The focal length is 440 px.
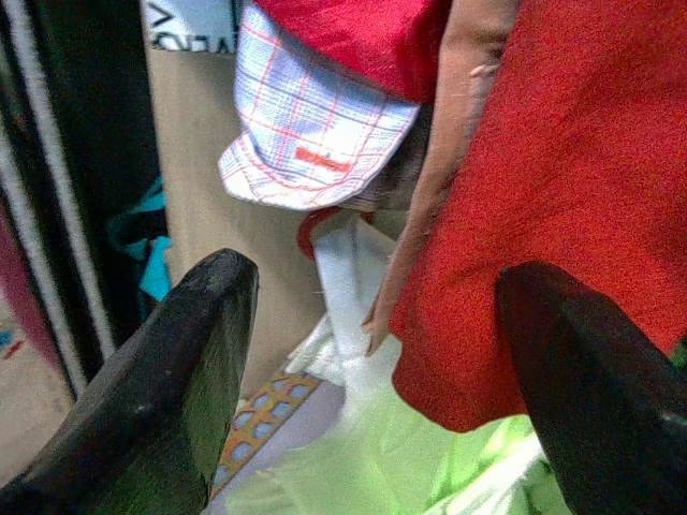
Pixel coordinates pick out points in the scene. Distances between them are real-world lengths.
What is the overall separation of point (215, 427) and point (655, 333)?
100mm

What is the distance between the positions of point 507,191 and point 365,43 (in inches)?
1.94

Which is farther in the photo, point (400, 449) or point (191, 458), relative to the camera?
point (400, 449)

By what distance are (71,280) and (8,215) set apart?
3.54 inches

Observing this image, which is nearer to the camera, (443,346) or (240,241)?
(443,346)

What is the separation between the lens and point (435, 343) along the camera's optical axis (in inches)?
3.70

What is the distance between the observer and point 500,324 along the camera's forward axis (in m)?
0.097

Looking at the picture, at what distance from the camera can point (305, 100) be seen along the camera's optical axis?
12.0 centimetres

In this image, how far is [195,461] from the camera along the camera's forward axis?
0.065m

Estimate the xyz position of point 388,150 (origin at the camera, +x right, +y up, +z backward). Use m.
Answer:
(0.011, 0.027, -0.113)

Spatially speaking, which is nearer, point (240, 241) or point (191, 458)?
point (191, 458)

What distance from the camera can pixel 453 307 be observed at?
9.3 centimetres

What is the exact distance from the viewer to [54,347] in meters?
0.475

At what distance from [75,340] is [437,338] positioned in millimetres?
512

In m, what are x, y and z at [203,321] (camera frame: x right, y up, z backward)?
(-0.021, -0.010, -0.066)

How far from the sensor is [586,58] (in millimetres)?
76

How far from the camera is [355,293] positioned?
0.797 feet

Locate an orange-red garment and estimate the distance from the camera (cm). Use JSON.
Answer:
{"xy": [569, 204], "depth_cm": 9.5}
